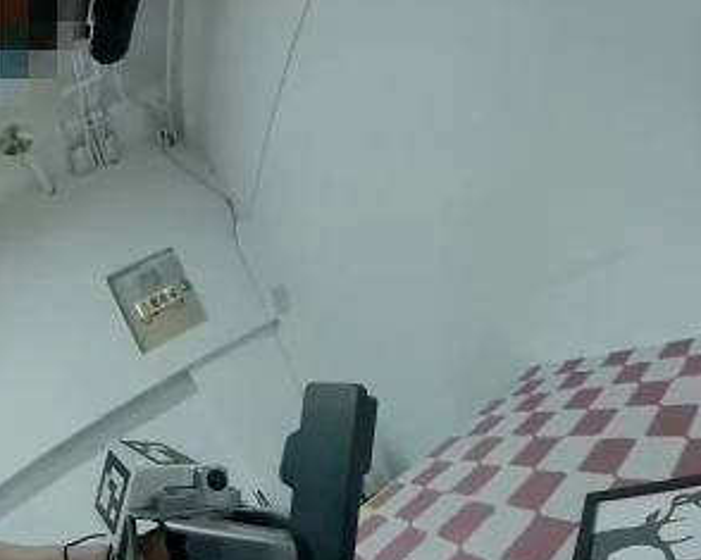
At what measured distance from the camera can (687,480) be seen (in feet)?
0.78

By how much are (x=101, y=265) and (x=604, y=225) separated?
2623 millimetres

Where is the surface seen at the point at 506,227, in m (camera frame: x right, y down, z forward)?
(0.386, -0.146, 0.885)

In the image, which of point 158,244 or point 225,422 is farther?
point 158,244

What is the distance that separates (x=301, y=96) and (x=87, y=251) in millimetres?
1772

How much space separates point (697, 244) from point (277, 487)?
2.45 m

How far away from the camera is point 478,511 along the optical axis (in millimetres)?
424

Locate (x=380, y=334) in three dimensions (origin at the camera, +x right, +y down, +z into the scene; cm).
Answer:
(12.9, 23.7, 157.6)

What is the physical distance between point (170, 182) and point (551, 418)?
2742mm

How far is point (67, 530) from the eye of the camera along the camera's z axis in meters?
1.60

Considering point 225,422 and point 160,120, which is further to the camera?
point 160,120

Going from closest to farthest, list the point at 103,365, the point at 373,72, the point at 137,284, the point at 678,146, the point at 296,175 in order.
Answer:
1. the point at 678,146
2. the point at 373,72
3. the point at 296,175
4. the point at 103,365
5. the point at 137,284

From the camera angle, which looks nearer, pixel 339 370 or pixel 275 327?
pixel 339 370

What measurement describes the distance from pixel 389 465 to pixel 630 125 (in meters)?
2.18

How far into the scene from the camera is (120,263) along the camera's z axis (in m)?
2.25

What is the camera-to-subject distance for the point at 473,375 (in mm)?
1157

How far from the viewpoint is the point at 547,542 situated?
292 millimetres

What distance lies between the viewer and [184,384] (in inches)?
85.24

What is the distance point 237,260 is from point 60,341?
1.25 meters

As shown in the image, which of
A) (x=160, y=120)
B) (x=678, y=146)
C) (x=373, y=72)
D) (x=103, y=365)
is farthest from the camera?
(x=160, y=120)

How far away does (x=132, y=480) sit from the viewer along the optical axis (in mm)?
206

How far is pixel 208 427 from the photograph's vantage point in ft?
6.96

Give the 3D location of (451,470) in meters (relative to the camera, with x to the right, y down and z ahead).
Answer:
(0.191, 0.354, 0.595)
